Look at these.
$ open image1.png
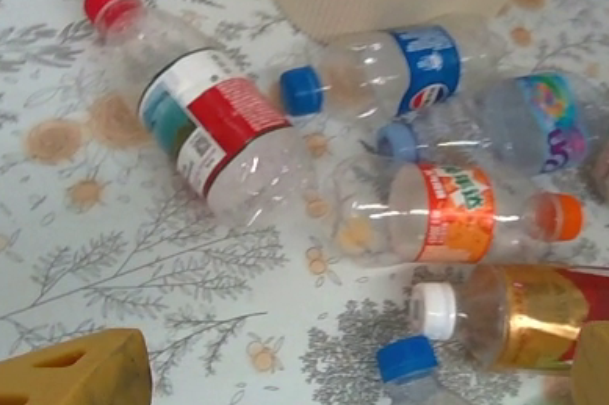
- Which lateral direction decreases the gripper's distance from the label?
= left
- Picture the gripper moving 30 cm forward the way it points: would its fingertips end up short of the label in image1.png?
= no
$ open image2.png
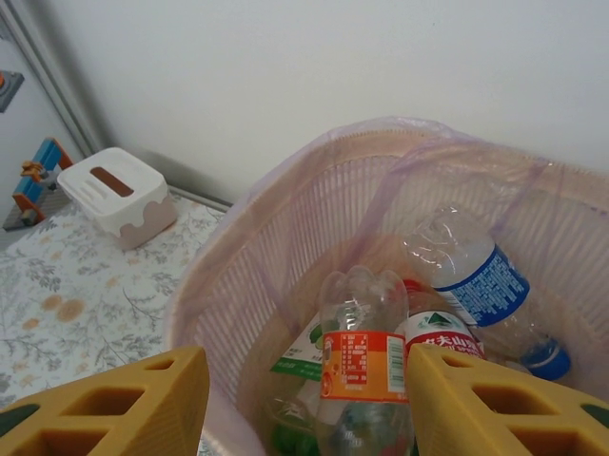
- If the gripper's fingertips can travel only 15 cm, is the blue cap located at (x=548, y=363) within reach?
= no
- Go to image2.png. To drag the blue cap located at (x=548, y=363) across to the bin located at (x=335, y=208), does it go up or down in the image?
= up
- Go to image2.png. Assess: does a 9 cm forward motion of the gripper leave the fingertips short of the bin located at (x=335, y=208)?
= yes
